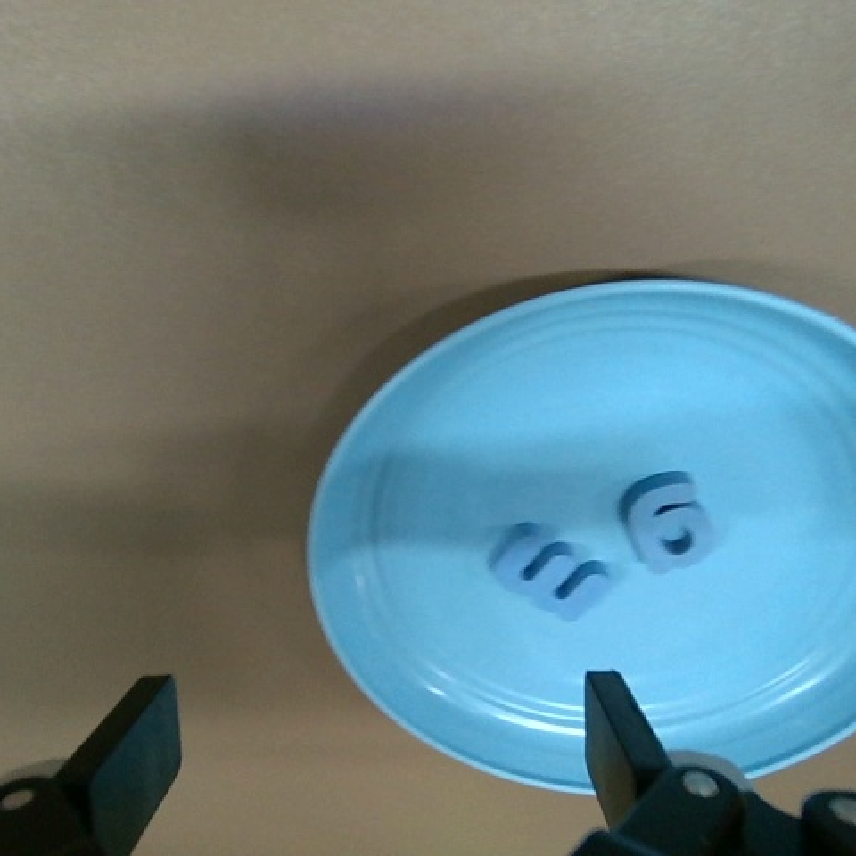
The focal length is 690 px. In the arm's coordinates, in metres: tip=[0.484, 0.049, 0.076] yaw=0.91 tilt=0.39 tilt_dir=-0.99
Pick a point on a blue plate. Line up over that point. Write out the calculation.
Blue plate: pixel (589, 400)
Spot straight below the gripper: (422, 508)
Gap right in the picture ≈ 0.050 m
Gap up in the picture ≈ 0.040 m
Picture right, in the arm's axes = (cos(yaw), sin(yaw)) = (cos(0.91), sin(0.91)) = (0.614, 0.790)
Picture up, in the arm's axes = (-sin(yaw), cos(yaw)) = (-0.790, 0.614)
Move = gap right × picture right + gap up × picture up = 0.050 × (0.614, 0.790) + 0.040 × (-0.790, 0.614) = (-0.001, 0.064) m
Target = tip + move = (0.484, 0.049) + (-0.001, 0.064) = (0.483, 0.113) m
Distance to move = √((-0.001)² + 0.064²) = 0.064 m
Already lined up (within 0.02 m)? 0.064 ≥ 0.02, so no
